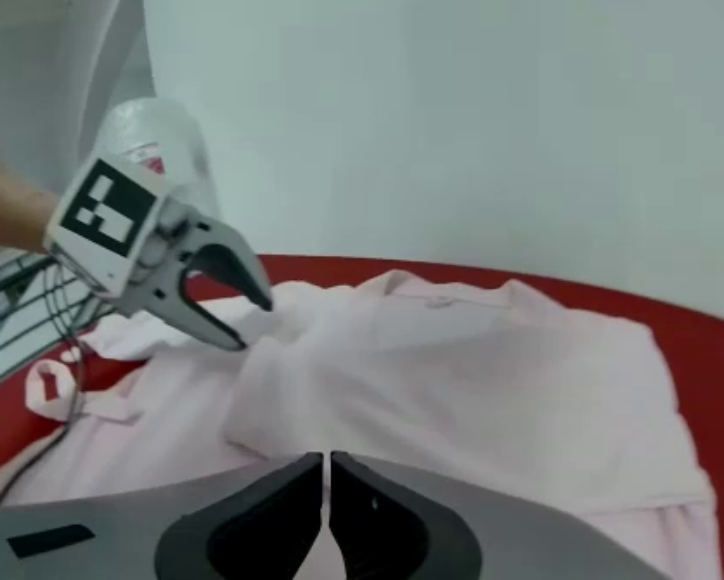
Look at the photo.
[request] Along the viewing direction, how far away is the point at (477,277), in inches? Round it.
[reply] 16 inches
[request] Which of these is closer to the viewer: the point at (407,456) or the point at (420,397)?
[reply] the point at (407,456)
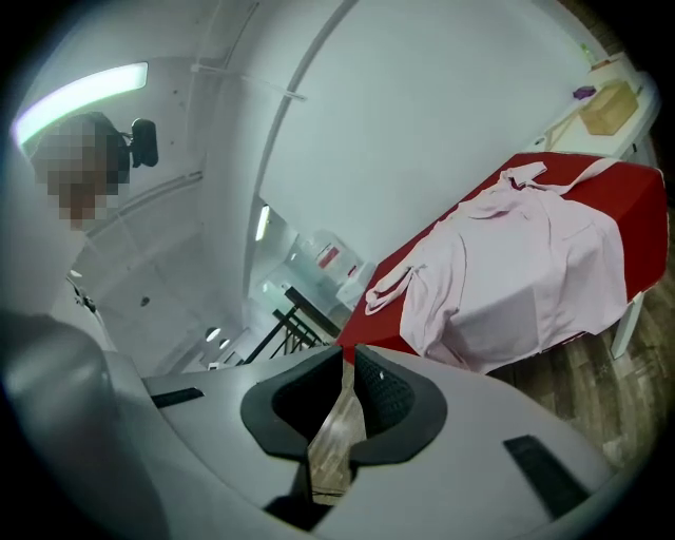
[request] Along the viewing direction, how far away is the point at (413,150), in inches? Round it.
[reply] 29 inches
[request] Which of these is closer to the viewer: the point at (427,234) or the point at (371,322)?
[reply] the point at (371,322)
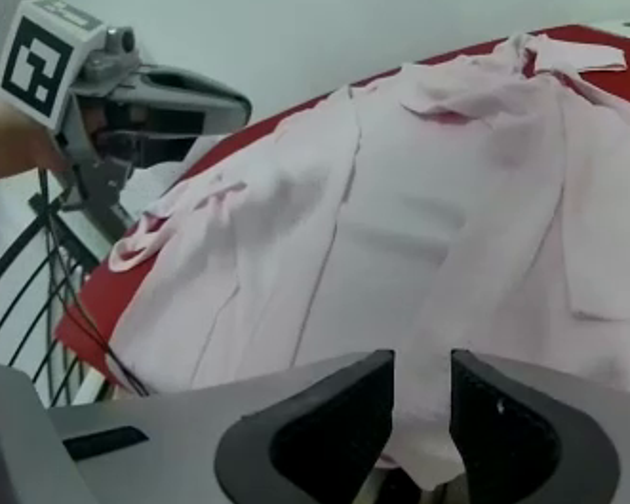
[request] Along the viewing direction, how far away is the point at (412,69), in inches? Round it.
[reply] 20 inches
[request] Which of these is closer to the viewer: the point at (629,369) or the point at (396,320)?
[reply] the point at (629,369)
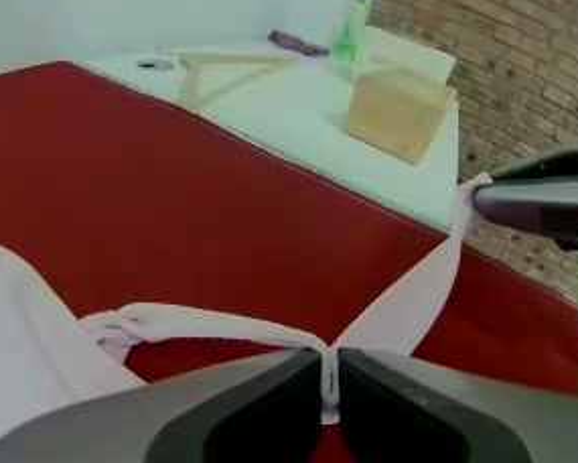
[request] Along the viewing direction, how far away is the point at (325,273), in inches? Round it.
[reply] 8 inches
[request] Which of these is closer to the viewer: the point at (124,80) or the point at (138,224)?
[reply] the point at (138,224)
